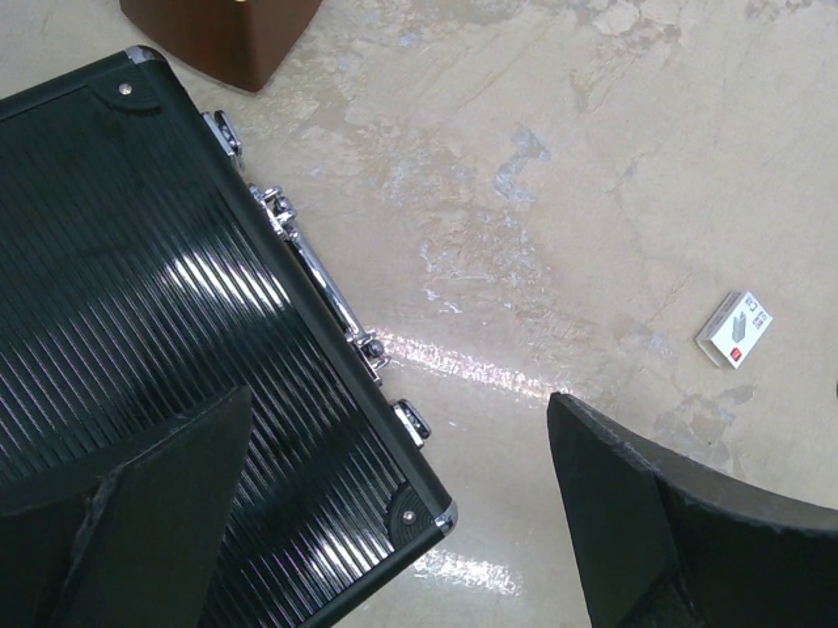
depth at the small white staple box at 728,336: 36.6 cm.
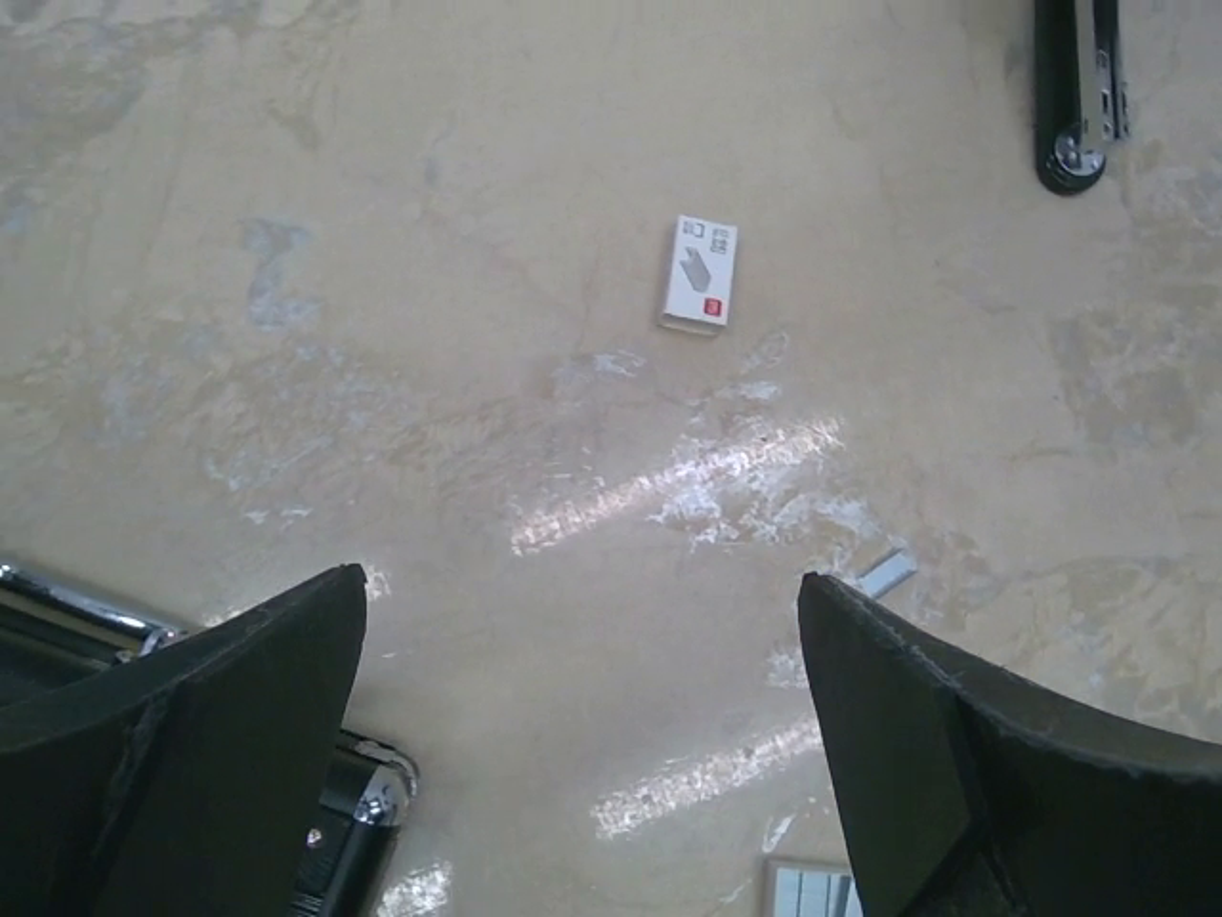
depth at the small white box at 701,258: 35.8 cm.
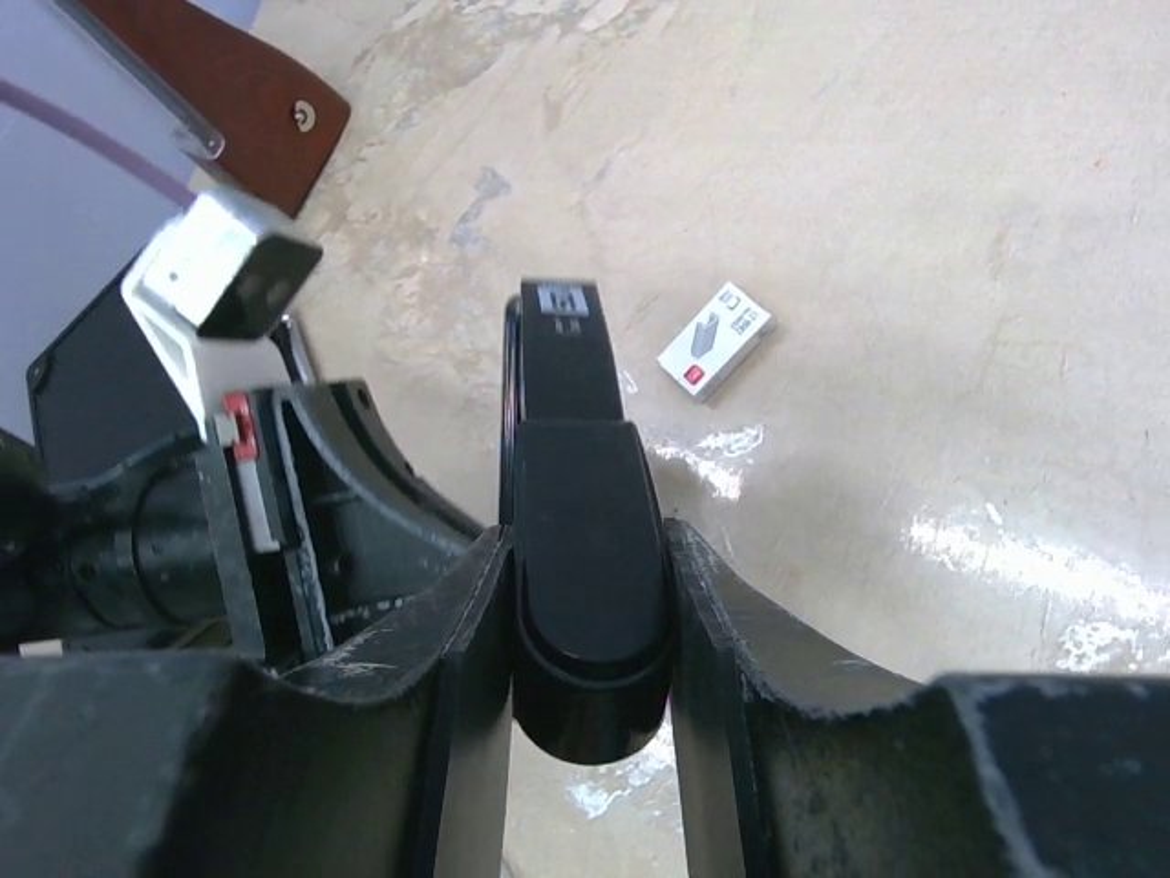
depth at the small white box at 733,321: 35.2 cm.
